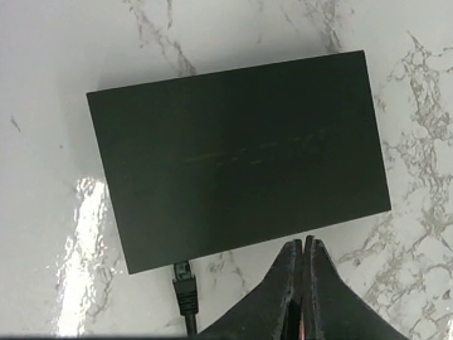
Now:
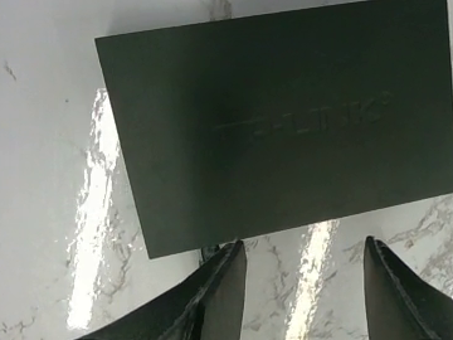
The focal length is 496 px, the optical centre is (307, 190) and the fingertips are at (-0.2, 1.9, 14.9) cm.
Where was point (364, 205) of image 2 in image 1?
[311, 224]
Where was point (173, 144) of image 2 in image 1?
[149, 175]
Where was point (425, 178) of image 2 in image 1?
[360, 199]
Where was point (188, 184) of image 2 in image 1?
[162, 208]
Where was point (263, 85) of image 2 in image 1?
[222, 125]
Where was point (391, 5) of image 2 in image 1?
[321, 62]
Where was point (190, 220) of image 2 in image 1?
[164, 238]
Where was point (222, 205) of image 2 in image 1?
[190, 226]
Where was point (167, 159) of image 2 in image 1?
[145, 188]
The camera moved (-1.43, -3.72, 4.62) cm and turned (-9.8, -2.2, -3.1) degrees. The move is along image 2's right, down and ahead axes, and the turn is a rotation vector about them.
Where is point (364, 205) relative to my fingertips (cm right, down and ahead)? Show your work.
Same point in image 1: (311, 224)
Lens distortion: small
Without the rotation = (311, 224) rotated by (9.8, 2.2, 3.1) degrees = (331, 140)
Parallax in y = 140 - 205 = -65 px
Pixels from centre = 140 - 190 = -50 px
Depth = (focal length × move down - pixels from centre × move ahead) / parallax = (496 × (-3.72) - (-50) × 4.62) / (-65) = (-1845.12 - (-231)) / (-65) = -1614.12 / (-65) = 24.8 cm
Right of the camera = (x - centre x) × depth / focal length = (364 - 307) × 24.8 / 496 = 2.9 cm
Down from the camera = (y - centre y) × depth / focal length = (205 - 190) × 24.8 / 496 = 0.8 cm
From the fingertips = (right, down, depth) - fingertips = (2.9, 0.8, 24.8) - (-0.2, 1.9, 14.9) = (3.1, -1.1, 9.9) cm
Between the fingers? no
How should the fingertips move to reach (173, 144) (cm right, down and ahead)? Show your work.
Same point in image 1: (149, 175)
Lens distortion: small
Without the rotation = (149, 175) rotated by (9.8, 2.2, 3.1) degrees = (170, 81)
Parallax in y = 81 - 144 = -63 px
Pixels from centre = 81 - 190 = -109 px
Depth = (focal length × move down - pixels from centre × move ahead) / parallax = (496 × (-3.72) - (-109) × 4.62) / (-63) = (-1845.12 - (-503.58)) / (-63) = -1341.54 / (-63) = 21.3 cm
Right of the camera = (x - centre x) × depth / focal length = (173 - 307) × 21.3 / 496 = -5.8 cm
Down from the camera = (y - centre y) × depth / focal length = (144 - 190) × 21.3 / 496 = -2.0 cm
From the fingertips = (right, down, depth) - fingertips = (-5.8, -2.0, 21.3) - (-0.2, 1.9, 14.9) = (-5.6, -3.9, 6.4) cm
Between the fingers? no
